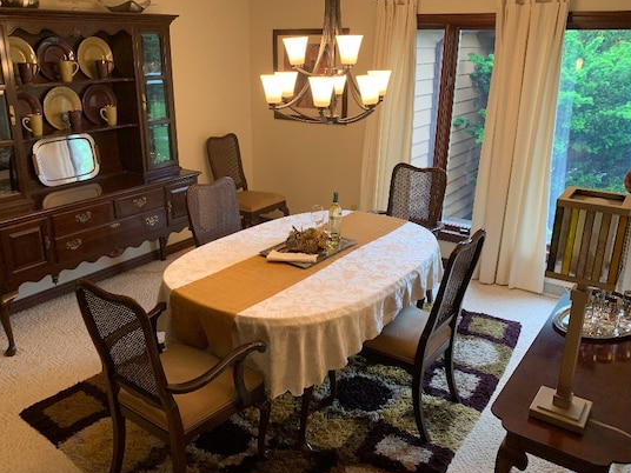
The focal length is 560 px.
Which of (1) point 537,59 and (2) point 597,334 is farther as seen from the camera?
(1) point 537,59

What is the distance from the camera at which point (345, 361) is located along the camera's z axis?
2414 mm

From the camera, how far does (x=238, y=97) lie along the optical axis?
5.22m

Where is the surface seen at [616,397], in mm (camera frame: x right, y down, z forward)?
(959, 512, 1821)

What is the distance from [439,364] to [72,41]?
3215mm

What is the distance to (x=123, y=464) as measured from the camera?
249 cm

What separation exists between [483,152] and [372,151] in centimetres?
92

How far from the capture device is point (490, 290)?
429cm

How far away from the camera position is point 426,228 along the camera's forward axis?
11.8ft

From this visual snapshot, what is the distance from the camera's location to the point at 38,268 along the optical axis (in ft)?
11.2

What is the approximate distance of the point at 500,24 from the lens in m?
3.89

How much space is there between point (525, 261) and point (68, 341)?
3.21 m

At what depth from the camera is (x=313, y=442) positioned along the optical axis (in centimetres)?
264

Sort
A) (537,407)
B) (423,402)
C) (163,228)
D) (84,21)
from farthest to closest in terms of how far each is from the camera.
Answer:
(163,228), (84,21), (423,402), (537,407)

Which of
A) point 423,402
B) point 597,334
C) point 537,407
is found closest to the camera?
point 537,407

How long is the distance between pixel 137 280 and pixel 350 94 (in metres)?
2.34

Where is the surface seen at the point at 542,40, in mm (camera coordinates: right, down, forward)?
(1515, -1312, 3751)

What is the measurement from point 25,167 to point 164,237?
1.19m

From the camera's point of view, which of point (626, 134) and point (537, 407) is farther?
point (626, 134)

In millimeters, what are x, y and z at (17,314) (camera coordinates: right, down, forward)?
(-2051, 538, 3802)

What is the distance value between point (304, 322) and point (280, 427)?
0.75 m

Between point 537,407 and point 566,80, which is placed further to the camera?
point 566,80

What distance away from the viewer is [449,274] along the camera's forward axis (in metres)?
2.43
